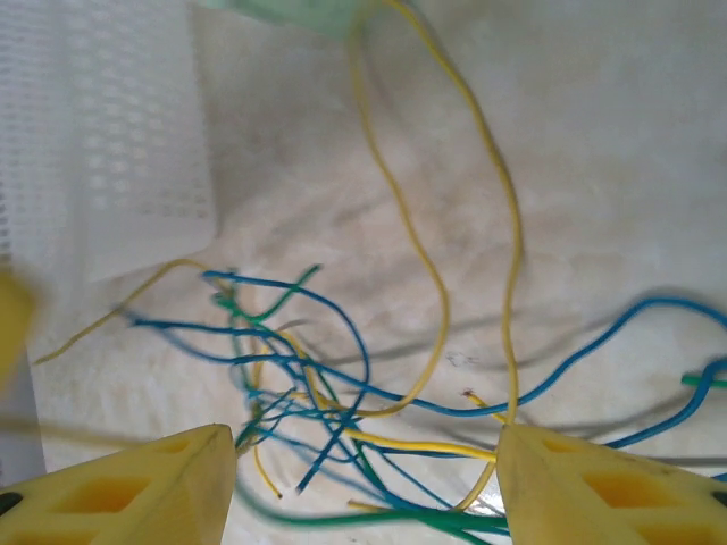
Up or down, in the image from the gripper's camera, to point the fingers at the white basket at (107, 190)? up
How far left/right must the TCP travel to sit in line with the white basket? 5in to the left
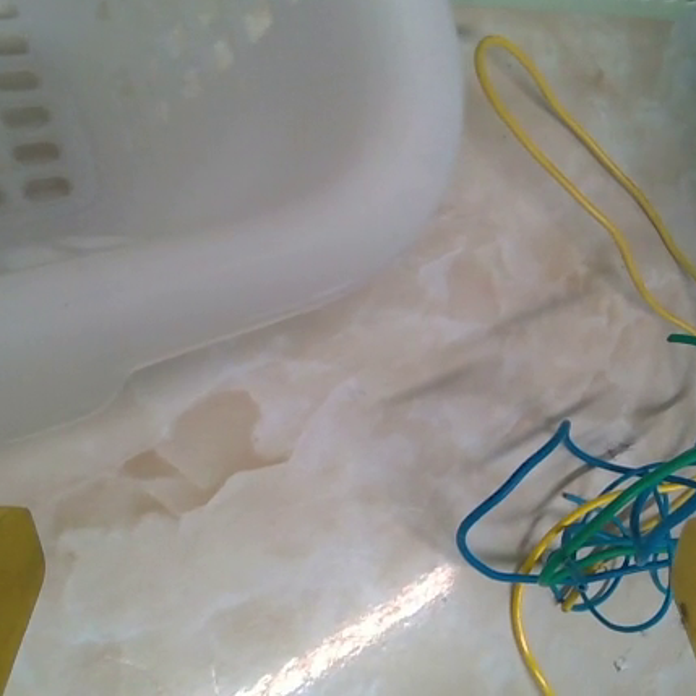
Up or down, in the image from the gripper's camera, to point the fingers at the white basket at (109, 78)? up
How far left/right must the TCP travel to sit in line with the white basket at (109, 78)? 3in to the left
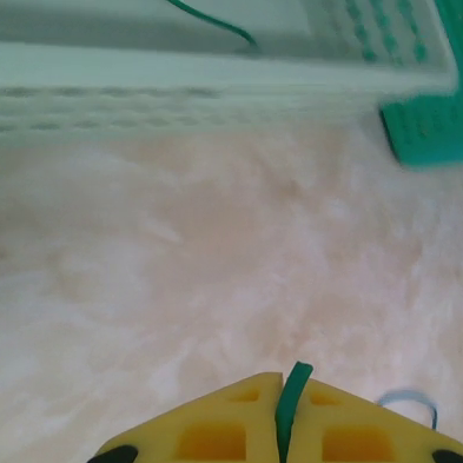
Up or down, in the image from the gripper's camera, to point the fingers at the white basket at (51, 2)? up
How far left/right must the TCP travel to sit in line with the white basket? 4in to the left
